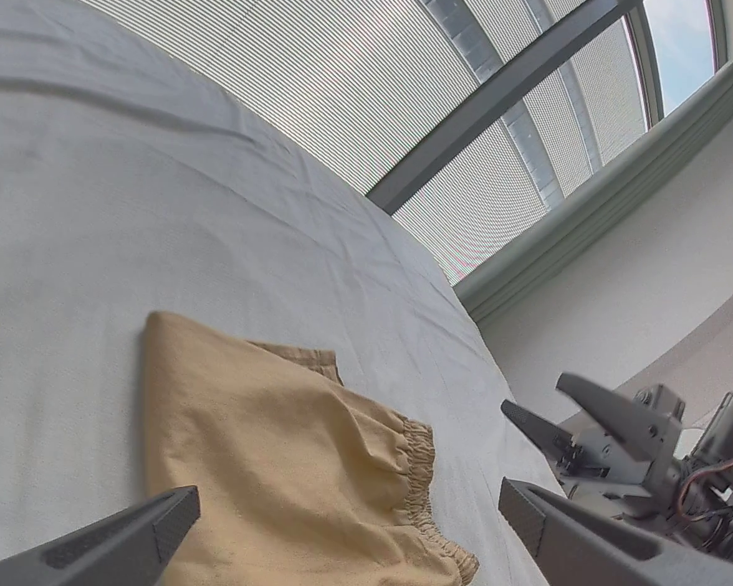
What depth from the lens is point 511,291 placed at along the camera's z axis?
1.83 metres

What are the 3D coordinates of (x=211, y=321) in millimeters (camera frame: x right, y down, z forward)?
(-134, 23, 260)

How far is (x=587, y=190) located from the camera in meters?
1.52

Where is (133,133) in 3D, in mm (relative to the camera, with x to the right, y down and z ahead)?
(-296, -216, 340)

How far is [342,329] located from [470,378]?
447mm

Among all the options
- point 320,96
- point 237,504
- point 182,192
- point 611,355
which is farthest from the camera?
point 611,355

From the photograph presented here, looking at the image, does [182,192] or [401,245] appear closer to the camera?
[182,192]

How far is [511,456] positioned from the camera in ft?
1.99

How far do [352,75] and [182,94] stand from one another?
0.70 m

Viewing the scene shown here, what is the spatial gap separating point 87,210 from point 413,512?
15.40 inches

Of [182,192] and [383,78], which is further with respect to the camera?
[383,78]

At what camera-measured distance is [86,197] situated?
229 mm

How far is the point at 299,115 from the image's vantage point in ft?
3.59

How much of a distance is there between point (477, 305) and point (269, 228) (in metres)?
1.60

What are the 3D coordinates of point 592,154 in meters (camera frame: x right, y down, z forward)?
(1.222, -0.772, 1.505)

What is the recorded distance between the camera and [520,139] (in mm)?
1351

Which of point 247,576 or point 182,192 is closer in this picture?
point 247,576

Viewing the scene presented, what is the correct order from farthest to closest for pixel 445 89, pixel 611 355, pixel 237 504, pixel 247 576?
pixel 611 355
pixel 445 89
pixel 237 504
pixel 247 576

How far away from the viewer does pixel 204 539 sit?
11.5 cm

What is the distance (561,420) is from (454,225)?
1.21 meters

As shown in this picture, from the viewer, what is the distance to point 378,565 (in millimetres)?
171

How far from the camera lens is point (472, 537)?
31.9 centimetres

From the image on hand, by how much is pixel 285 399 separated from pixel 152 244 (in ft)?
0.63
